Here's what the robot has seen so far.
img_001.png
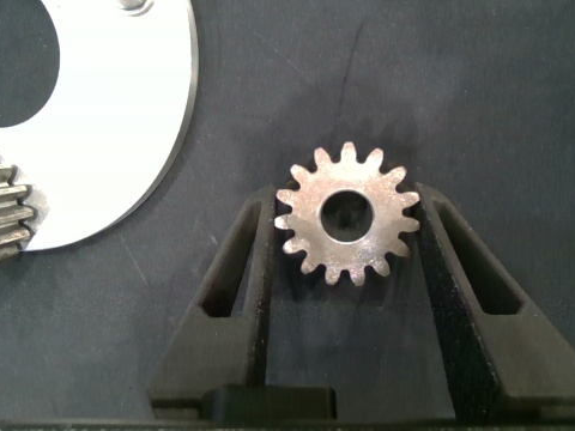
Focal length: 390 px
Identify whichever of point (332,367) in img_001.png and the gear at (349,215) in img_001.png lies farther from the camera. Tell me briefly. It would be point (332,367) in img_001.png.
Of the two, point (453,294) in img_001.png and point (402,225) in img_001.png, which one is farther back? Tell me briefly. It's point (402,225) in img_001.png.
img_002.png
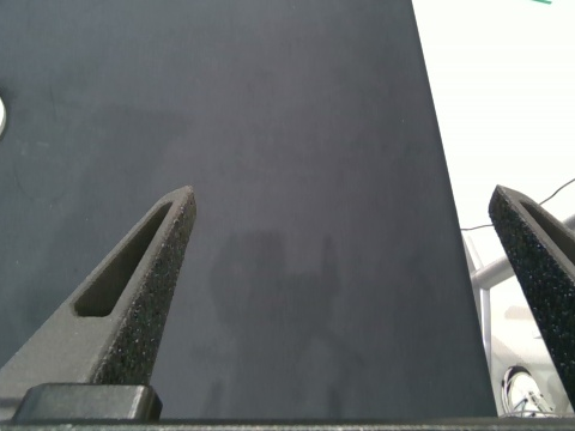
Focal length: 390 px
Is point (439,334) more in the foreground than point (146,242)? No.
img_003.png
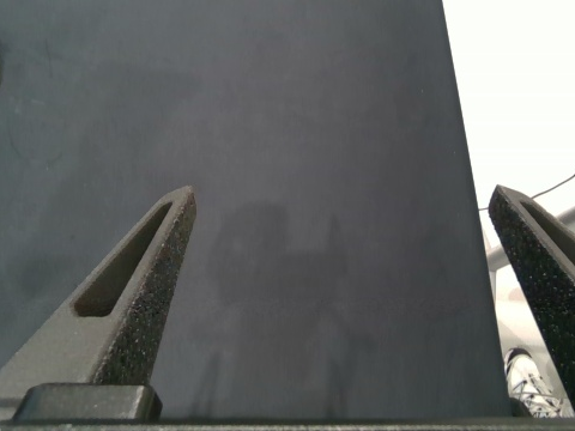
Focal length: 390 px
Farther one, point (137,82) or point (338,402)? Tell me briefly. Point (137,82), I'd say.
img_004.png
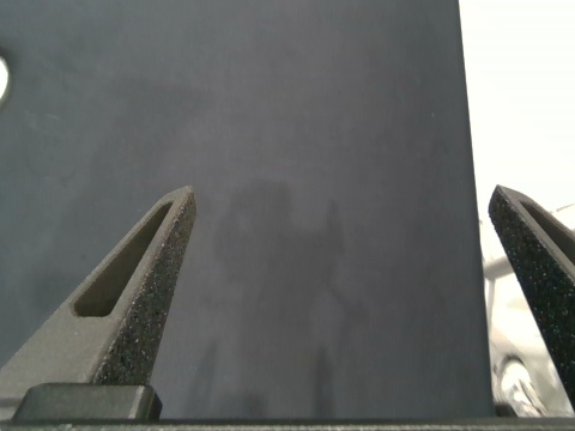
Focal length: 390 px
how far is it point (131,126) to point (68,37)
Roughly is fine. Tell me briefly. Close to 13 cm.
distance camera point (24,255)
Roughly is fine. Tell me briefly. About 36 cm from the camera.
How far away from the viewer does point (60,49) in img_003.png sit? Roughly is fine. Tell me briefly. About 44 cm from the camera.
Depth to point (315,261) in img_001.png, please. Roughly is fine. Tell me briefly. Close to 12 cm.
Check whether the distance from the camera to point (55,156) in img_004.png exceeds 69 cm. No.
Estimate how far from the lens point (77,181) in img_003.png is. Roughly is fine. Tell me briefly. Approximately 38 cm.
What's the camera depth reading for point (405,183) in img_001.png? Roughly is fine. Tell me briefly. Roughly 13 cm from the viewpoint.
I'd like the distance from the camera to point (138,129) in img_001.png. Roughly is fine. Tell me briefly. 13 cm from the camera.
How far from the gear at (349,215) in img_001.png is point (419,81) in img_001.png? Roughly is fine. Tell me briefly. Approximately 5 cm.
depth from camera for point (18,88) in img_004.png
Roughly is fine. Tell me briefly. Roughly 41 cm from the viewpoint.
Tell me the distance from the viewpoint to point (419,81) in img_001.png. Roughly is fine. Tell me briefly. That's 12 cm.
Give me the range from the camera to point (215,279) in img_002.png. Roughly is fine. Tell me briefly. Maybe 39 cm.
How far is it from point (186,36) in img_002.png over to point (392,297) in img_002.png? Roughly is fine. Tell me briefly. 44 cm
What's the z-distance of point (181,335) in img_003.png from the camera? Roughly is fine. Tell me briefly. Somewhere near 33 cm.
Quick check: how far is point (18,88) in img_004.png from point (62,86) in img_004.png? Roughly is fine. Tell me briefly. 4 cm
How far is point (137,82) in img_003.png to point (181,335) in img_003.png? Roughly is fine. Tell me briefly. Roughly 28 cm.
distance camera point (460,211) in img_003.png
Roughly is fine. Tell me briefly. That's 43 cm.
